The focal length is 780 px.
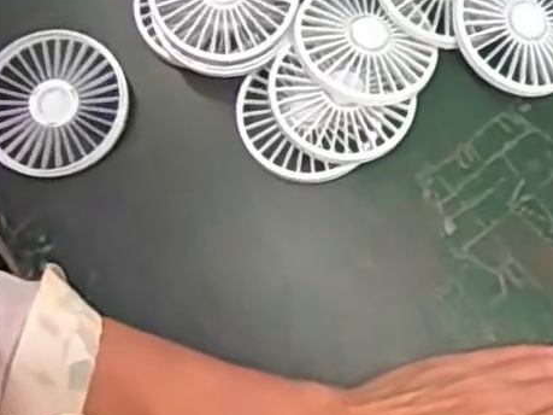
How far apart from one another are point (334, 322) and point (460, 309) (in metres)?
0.07

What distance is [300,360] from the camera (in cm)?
46.0

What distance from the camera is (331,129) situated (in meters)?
0.45

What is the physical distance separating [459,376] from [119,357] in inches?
6.73

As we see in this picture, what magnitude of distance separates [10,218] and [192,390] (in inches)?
6.54

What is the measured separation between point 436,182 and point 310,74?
10.0 centimetres

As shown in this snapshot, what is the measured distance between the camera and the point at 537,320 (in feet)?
1.42

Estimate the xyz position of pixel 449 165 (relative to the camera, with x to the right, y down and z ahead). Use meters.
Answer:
(0.105, -0.025, 0.459)

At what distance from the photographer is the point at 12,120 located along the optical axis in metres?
0.49

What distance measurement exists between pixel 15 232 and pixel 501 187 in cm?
28.9

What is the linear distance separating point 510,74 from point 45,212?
0.29m

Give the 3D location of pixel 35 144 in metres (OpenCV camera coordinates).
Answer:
(-0.143, -0.040, 0.487)

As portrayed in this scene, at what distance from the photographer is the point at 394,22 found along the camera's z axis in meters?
0.46

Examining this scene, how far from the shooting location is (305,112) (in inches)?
17.78

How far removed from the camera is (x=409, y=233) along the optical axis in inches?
18.08

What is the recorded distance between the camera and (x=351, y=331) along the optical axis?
45.5 centimetres

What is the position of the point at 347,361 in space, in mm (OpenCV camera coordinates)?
(42, 86, 450)

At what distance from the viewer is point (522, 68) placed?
43.9cm
